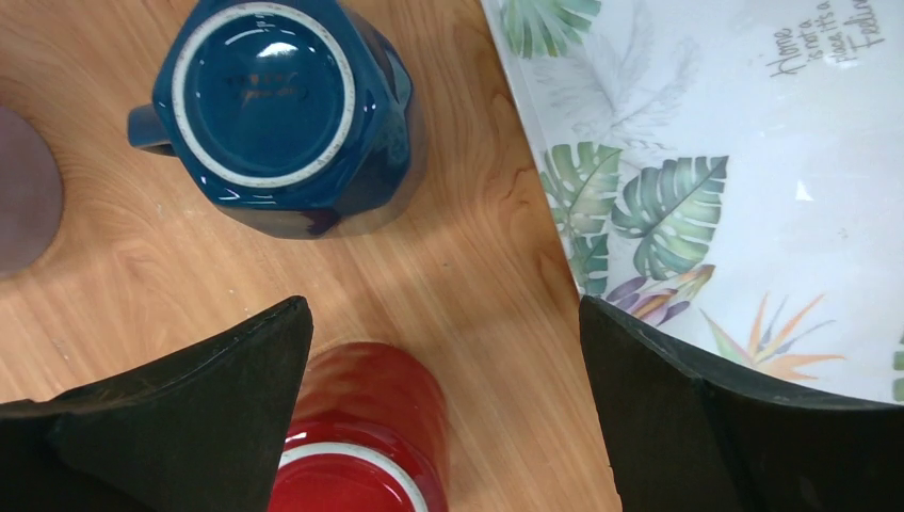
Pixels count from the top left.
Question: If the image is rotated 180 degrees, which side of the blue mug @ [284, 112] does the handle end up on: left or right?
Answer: Right

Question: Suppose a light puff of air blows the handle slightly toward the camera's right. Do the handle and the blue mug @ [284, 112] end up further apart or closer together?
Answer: Closer together

